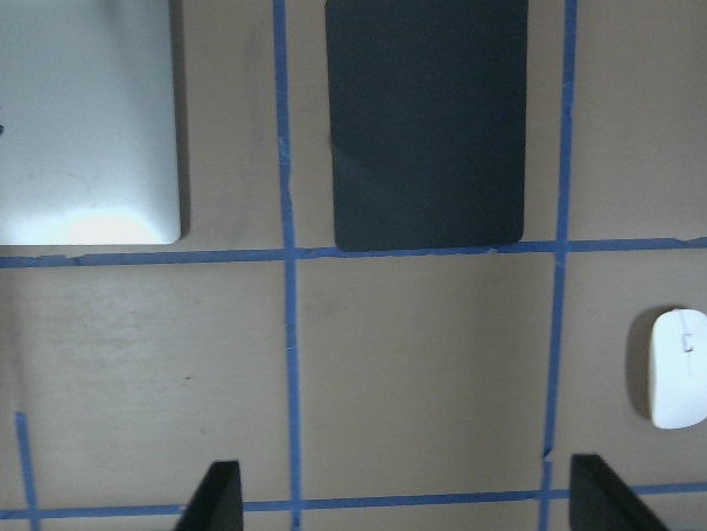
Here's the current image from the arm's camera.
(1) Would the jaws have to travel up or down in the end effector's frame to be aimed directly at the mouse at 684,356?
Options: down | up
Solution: down
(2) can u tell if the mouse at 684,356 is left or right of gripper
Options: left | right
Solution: right
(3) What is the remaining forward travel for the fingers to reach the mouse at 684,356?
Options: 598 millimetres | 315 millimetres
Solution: 315 millimetres
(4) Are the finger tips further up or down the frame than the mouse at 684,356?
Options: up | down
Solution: down
